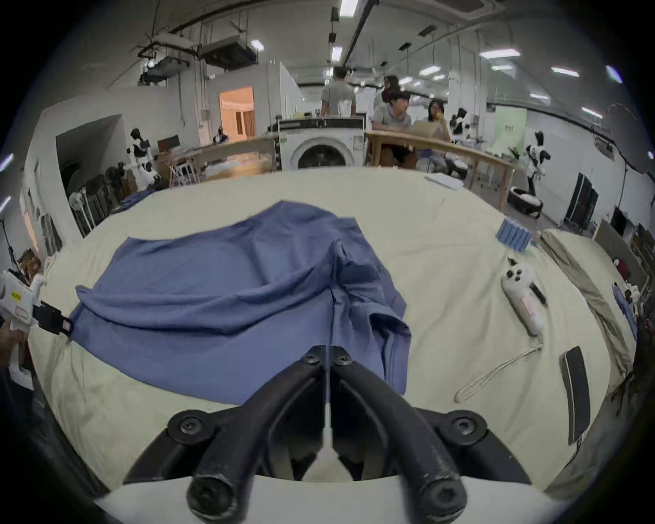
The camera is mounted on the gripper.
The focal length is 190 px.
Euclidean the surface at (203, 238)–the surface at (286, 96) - 6939 millimeters
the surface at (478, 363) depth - 157 millimeters
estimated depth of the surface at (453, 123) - 2721 millimeters
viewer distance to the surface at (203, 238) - 335 millimeters
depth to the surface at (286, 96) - 4682 millimeters
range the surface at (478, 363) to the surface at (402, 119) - 2329 millimeters
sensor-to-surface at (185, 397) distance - 133 millimeters
